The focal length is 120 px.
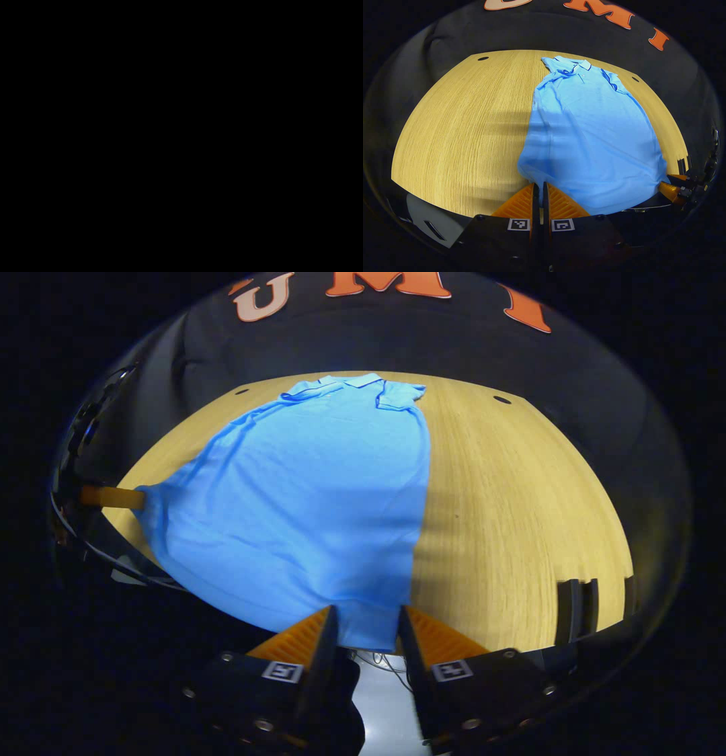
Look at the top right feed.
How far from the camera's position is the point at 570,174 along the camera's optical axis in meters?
0.181

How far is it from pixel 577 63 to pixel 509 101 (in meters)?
0.440

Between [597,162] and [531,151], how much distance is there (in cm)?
12.0

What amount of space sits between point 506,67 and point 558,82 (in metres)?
0.226

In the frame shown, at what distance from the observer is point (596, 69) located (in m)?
0.442

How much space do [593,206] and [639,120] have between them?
0.992 ft

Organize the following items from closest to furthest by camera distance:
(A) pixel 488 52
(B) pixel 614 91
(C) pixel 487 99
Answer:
1. (C) pixel 487 99
2. (B) pixel 614 91
3. (A) pixel 488 52

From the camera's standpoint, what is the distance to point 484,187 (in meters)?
0.160

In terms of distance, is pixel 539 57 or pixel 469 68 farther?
pixel 539 57

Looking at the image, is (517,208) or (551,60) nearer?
(517,208)

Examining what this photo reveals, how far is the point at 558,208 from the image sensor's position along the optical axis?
0.283ft

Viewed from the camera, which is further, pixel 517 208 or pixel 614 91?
pixel 614 91

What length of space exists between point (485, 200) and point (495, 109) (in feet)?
0.678

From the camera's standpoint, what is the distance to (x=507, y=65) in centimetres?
37.7

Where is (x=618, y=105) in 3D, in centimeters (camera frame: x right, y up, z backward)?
(21.9, 10.2, -29.7)

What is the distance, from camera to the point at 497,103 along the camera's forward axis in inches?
10.07

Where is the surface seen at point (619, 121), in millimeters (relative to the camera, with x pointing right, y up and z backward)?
(191, 44, -262)

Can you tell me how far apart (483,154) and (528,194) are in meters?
0.123

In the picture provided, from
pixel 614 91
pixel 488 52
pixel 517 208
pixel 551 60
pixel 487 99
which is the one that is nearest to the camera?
pixel 517 208

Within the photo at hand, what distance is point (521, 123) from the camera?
0.761ft

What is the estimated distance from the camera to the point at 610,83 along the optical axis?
1.195ft

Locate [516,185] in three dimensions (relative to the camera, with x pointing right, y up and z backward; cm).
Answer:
(-4.3, -8.7, -16.9)

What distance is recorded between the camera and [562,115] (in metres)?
0.247
